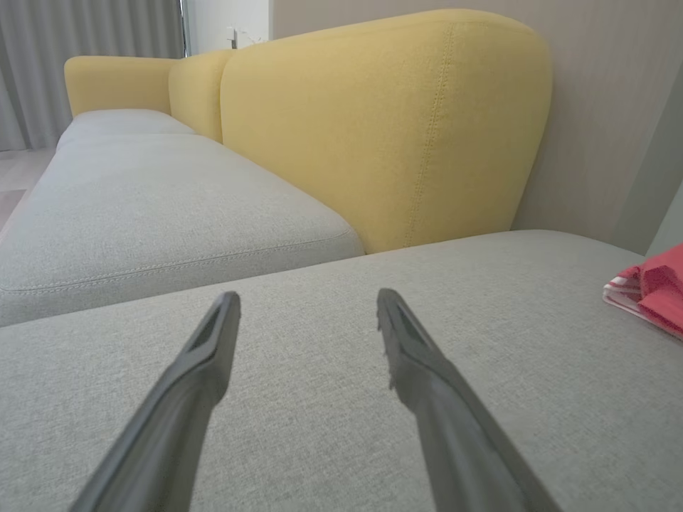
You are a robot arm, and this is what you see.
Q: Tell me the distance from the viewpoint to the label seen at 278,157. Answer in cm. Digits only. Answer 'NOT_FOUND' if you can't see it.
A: NOT_FOUND
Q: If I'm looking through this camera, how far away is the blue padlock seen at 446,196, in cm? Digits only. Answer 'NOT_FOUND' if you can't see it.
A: NOT_FOUND
Q: Estimate how far from the lens the yellow backrest seen at 384,121 is. Answer in cm. Digits only. Answer 'NOT_FOUND' if you can't see it.
A: 59.7
Q: checking depth order, the surface at 266,199 or the surface at 197,250 nearer the camera?
A: surface at 197,250
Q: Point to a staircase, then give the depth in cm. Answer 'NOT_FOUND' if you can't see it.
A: NOT_FOUND
